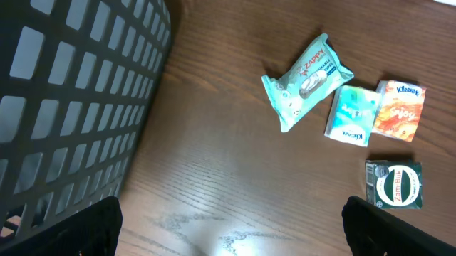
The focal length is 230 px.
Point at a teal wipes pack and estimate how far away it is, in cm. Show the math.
Location: (317, 75)
Endpoints: (272, 105), (339, 58)
Size in pixels = sqrt((339 - 272)^2 + (105 - 58)^2) = 82 px
Physical size ≈ 10.5 cm
Distance from the camera = focal length * physical size / size in pixels = 230 * 10.5 / 82 = 29.5 cm
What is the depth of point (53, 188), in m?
0.17
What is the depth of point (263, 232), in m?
0.35
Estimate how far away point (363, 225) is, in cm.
7.7
